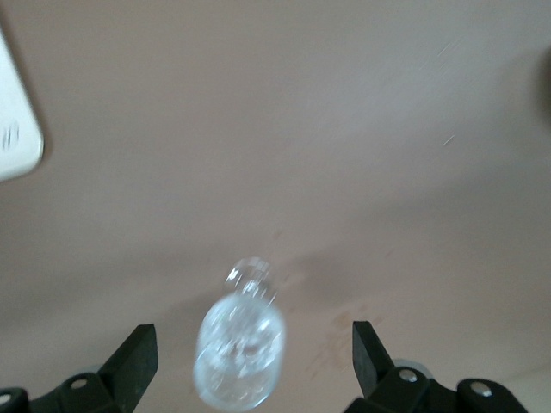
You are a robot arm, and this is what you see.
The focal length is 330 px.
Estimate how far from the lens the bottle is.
29.4 cm
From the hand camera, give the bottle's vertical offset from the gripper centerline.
down 6.4 cm
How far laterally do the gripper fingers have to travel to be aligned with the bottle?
left 1.9 cm
